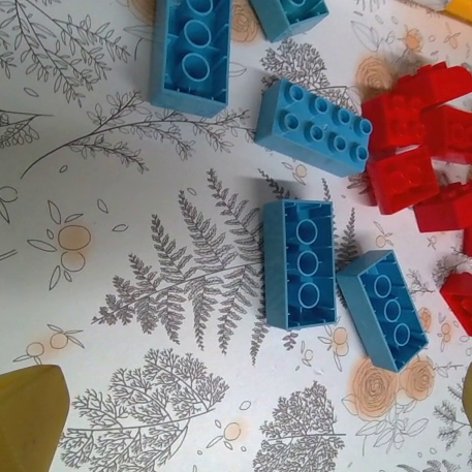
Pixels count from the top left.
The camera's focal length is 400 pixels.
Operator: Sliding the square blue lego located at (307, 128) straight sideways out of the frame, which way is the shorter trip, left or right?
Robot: right
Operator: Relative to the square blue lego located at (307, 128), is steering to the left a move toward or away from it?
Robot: away from
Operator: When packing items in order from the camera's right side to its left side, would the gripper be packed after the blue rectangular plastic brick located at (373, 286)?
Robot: yes
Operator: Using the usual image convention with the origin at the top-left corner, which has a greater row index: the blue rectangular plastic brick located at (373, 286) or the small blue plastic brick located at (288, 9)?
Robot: the blue rectangular plastic brick
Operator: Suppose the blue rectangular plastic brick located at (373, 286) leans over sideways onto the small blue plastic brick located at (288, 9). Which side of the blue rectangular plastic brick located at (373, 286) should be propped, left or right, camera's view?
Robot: left
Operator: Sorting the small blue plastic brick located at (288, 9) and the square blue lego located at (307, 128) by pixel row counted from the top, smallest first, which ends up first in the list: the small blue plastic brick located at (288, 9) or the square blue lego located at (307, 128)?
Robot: the small blue plastic brick
